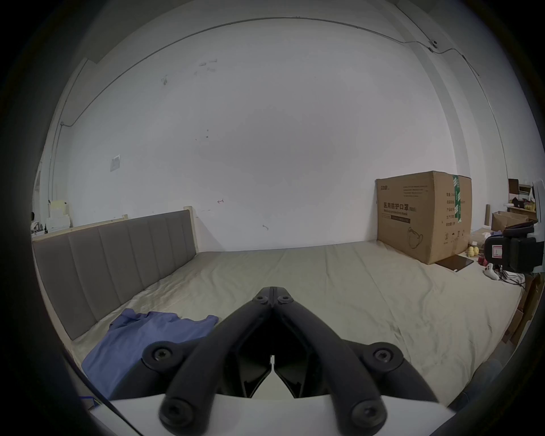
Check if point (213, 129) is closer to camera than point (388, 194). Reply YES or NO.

NO

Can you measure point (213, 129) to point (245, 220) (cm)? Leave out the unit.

79.5

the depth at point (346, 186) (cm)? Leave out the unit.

114.6

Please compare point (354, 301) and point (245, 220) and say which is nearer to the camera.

point (354, 301)

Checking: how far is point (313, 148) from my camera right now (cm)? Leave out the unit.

111.9

